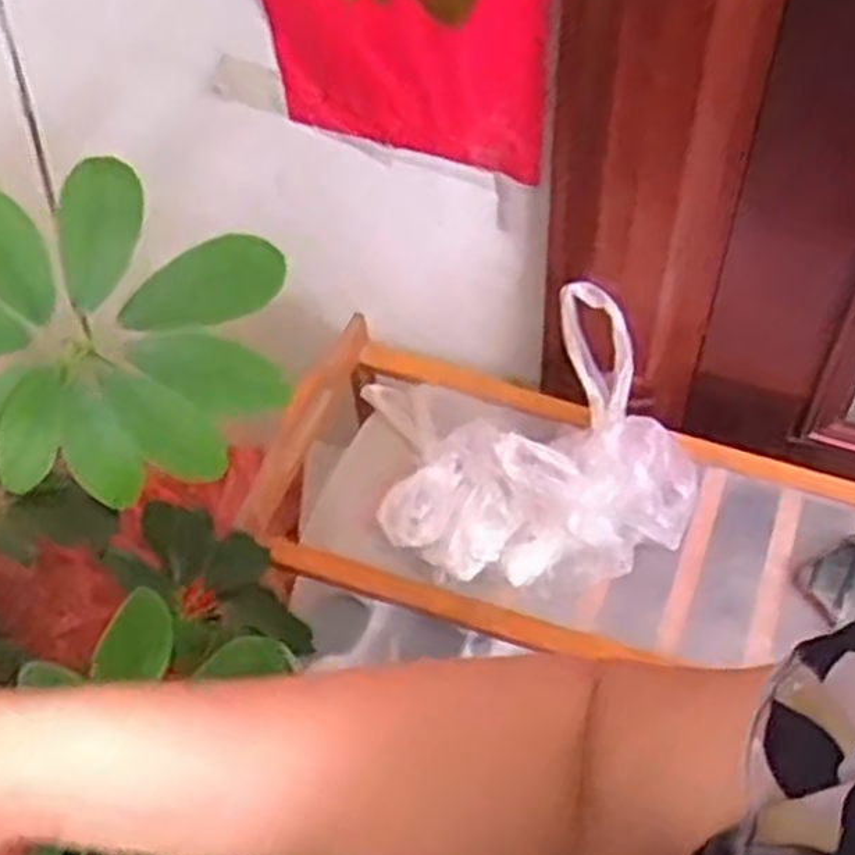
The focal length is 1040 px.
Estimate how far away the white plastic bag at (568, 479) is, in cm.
90.3
